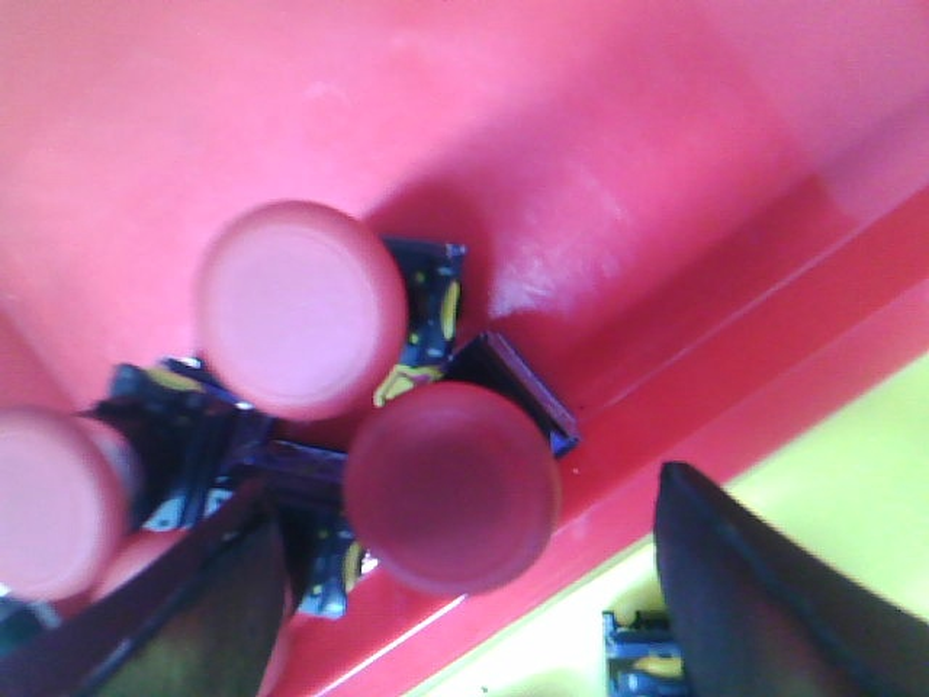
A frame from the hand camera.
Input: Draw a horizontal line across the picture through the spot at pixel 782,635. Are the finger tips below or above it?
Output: The finger tips appear above the spot at pixel 782,635 in the picture.
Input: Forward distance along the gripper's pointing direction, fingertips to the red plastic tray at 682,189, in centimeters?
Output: That'd be 8.7 centimeters.
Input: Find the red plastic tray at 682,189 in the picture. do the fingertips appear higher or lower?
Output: In the picture, the fingertips appear lower than the red plastic tray at 682,189.
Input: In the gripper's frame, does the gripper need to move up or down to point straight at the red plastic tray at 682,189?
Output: It's up in the gripper's frame.
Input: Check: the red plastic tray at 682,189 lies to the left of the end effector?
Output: no
